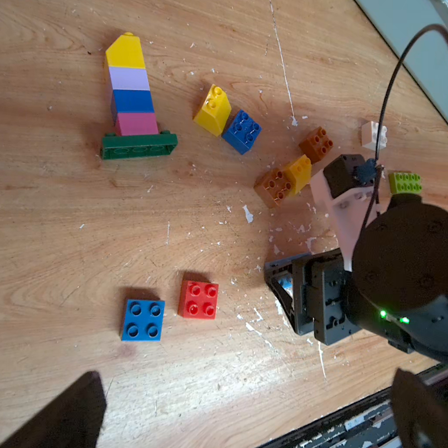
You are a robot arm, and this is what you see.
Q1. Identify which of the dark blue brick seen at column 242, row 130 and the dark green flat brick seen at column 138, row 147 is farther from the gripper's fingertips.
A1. The dark blue brick

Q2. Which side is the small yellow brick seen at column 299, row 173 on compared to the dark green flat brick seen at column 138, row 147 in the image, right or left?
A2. Right

